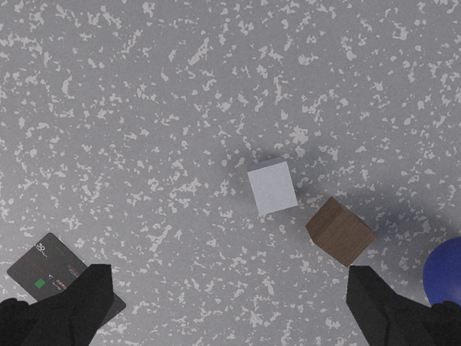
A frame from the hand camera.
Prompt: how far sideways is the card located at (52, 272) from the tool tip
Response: Left by 0.143 m

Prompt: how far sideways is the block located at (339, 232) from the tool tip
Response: Right by 0.073 m

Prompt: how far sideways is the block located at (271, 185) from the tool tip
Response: Right by 0.028 m

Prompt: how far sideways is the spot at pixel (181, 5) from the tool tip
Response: Left by 0.033 m

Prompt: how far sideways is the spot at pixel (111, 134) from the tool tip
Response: Left by 0.087 m

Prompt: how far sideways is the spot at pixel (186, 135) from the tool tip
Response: Left by 0.032 m

